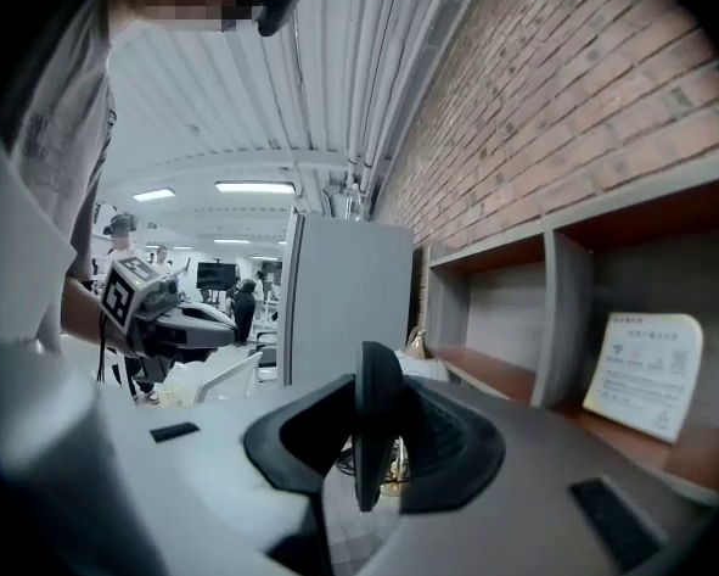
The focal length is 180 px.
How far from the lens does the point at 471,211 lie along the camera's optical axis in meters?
0.487

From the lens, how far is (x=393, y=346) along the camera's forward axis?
78.6 cm

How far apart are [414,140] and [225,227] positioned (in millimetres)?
4700

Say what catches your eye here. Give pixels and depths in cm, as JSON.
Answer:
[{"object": "remote", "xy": [374, 418], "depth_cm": 8.3}]

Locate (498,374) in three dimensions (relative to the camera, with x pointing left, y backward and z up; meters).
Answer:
(-0.236, -0.249, -0.152)

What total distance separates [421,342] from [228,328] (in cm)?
30.4

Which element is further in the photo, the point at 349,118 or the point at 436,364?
the point at 349,118

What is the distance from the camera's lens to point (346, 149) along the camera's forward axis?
2024 millimetres

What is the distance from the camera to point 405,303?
2.619ft

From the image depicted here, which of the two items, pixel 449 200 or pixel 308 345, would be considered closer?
pixel 449 200

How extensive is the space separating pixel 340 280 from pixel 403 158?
50.21 inches

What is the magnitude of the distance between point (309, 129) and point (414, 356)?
2.526 metres

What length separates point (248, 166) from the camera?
2.058m

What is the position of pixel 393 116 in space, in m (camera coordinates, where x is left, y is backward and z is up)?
(-0.225, -1.045, 1.277)

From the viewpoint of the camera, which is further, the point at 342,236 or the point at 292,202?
the point at 292,202

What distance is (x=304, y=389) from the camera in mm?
81

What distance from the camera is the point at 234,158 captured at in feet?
6.460

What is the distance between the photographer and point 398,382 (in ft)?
0.306
